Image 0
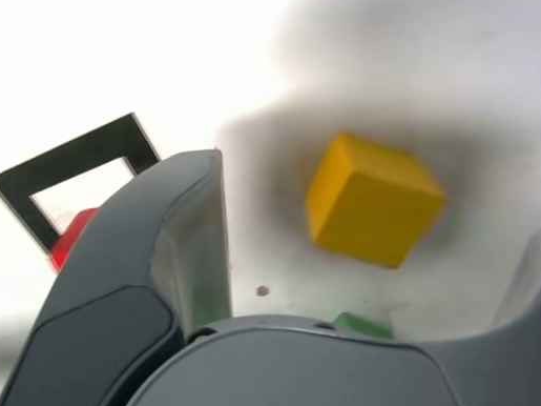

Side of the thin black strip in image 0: left.
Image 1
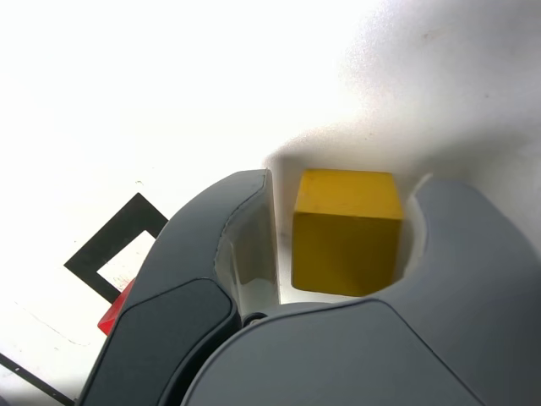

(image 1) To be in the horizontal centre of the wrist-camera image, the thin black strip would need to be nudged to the right.
